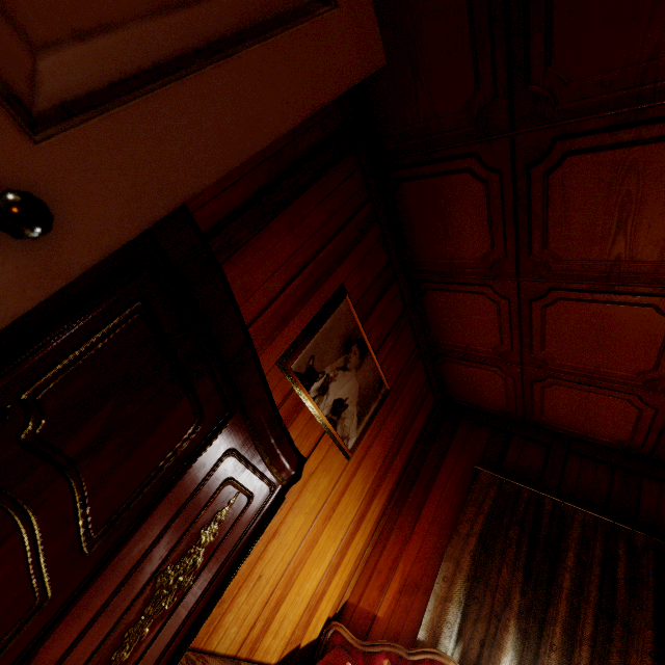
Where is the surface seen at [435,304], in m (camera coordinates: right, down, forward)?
(0.80, -0.21, 2.58)

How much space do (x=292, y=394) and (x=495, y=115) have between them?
5.42 feet

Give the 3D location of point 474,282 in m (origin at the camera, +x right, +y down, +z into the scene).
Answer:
(0.95, -0.34, 2.23)

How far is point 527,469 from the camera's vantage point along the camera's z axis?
2795 mm

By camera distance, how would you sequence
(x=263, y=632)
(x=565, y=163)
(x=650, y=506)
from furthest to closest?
(x=650, y=506), (x=263, y=632), (x=565, y=163)

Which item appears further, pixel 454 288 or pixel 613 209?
pixel 454 288

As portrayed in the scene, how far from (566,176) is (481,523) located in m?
2.41

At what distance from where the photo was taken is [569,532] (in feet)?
7.65

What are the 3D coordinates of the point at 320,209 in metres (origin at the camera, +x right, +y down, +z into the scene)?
(-0.06, -0.65, 1.74)

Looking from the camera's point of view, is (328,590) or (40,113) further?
(328,590)

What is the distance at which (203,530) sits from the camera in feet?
2.90

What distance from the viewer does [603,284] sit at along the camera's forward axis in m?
1.78

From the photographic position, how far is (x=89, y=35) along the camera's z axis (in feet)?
1.40

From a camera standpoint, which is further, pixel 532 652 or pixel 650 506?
pixel 650 506

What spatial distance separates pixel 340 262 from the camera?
1928 millimetres

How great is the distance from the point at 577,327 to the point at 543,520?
1442 mm

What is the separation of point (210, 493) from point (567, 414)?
2814mm

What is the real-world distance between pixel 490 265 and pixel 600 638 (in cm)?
229

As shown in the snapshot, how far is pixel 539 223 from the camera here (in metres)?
1.73

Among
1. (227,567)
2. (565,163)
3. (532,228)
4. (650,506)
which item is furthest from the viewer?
(650,506)

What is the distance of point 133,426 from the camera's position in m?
0.70

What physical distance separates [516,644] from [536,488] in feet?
3.22

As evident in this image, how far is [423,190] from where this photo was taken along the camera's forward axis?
6.43 feet
